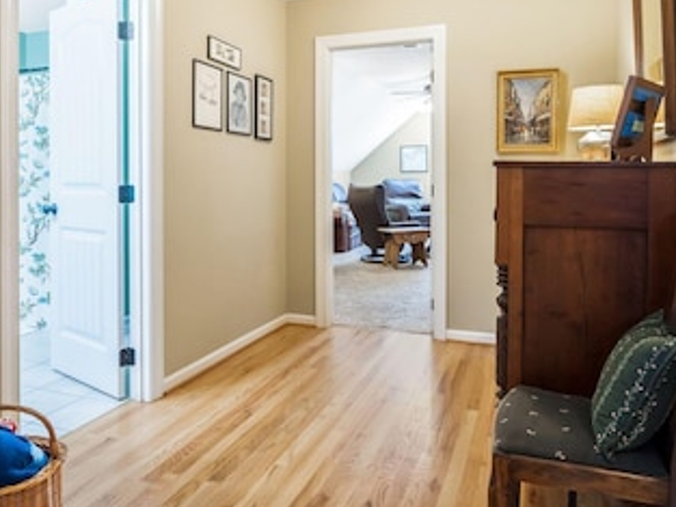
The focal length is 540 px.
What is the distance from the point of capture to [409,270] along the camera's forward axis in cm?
667

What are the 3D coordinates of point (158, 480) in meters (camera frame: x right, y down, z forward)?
(-0.68, 0.83, 2.15)

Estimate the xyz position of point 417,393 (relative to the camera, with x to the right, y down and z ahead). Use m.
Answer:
(0.41, 0.71, 3.00)

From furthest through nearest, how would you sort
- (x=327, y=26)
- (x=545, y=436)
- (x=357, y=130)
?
(x=357, y=130) → (x=327, y=26) → (x=545, y=436)

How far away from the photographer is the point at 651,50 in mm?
2272

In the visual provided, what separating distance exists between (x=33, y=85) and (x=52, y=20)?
1.46m

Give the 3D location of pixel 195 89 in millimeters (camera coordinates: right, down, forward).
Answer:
(-832, -962, 2993)

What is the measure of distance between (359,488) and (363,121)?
21.1 feet

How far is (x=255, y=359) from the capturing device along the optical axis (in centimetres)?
352

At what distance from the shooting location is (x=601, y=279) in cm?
176

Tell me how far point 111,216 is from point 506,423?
2145mm

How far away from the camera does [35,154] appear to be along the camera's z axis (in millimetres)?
4031

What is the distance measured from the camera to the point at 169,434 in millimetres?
2506

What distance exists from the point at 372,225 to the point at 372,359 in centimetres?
397

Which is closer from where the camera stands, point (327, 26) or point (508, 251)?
point (508, 251)

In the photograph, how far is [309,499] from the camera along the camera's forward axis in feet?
6.73

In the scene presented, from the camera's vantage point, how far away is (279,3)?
391 centimetres

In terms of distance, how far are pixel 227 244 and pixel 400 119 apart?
20.2 ft

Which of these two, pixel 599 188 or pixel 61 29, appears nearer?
pixel 599 188

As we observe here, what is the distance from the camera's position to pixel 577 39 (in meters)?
3.40

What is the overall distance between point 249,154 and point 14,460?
243 centimetres

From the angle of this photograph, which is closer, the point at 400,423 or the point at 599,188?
the point at 599,188

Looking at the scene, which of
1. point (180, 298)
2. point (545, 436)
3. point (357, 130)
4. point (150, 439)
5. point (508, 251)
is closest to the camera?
point (545, 436)
